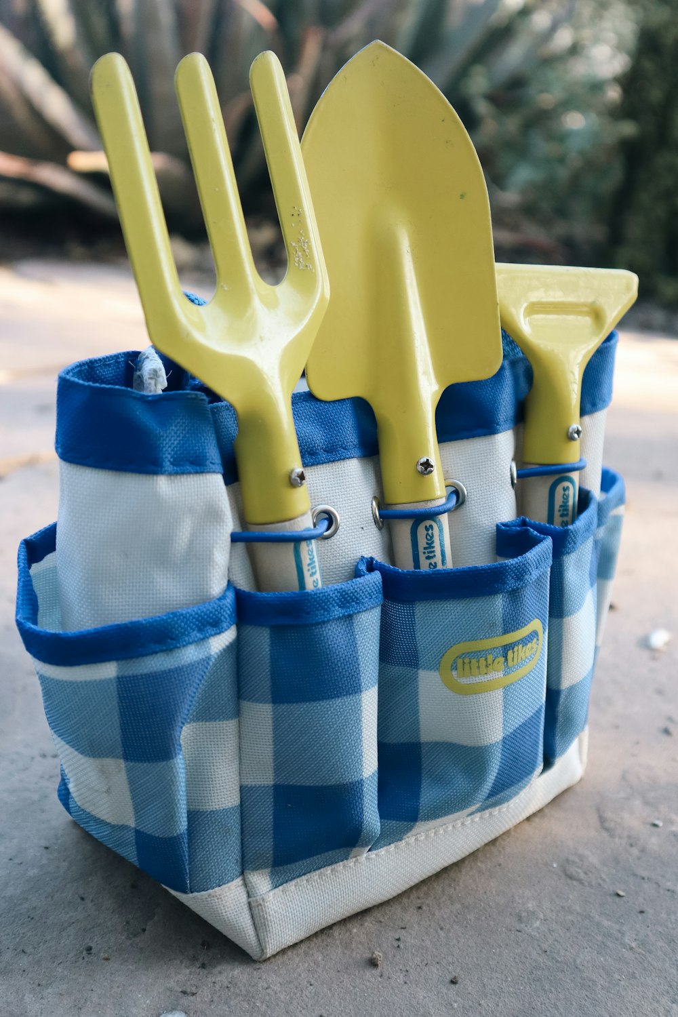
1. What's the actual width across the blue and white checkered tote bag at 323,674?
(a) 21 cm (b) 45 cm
(a)
